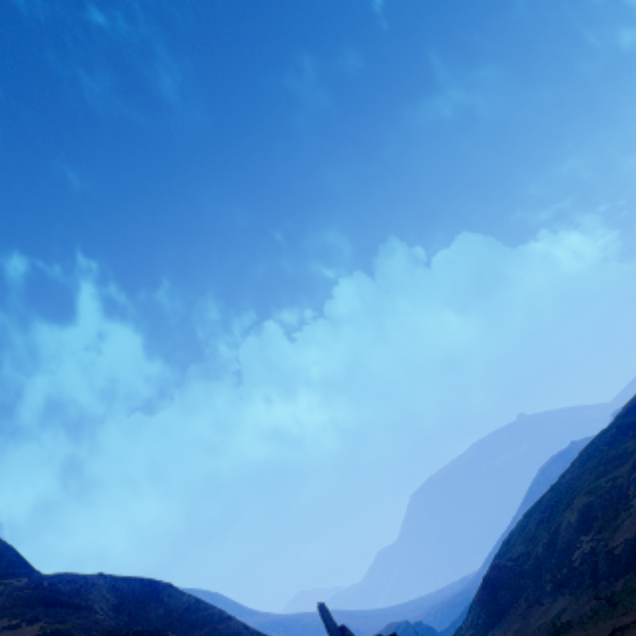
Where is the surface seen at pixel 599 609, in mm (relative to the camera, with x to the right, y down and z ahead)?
(9276, 9925, 24421)

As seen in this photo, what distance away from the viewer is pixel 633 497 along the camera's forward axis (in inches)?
1335

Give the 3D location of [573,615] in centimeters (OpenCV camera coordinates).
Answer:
(974, 1176, 2819)

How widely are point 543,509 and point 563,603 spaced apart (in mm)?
18275

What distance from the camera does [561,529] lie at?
40319 mm

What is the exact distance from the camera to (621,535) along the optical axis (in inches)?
1190

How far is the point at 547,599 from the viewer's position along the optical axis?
36.5 meters

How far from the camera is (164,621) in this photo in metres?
36.7

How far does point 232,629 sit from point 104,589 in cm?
883

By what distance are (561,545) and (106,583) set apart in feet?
84.5

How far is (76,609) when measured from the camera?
27.3m

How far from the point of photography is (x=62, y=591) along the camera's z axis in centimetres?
3059

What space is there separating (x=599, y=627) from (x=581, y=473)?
29.7m

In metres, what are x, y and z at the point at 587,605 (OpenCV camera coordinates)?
(10.26, 11.32, 28.17)

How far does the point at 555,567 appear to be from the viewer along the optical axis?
38.2 meters

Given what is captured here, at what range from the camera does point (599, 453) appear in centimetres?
4899
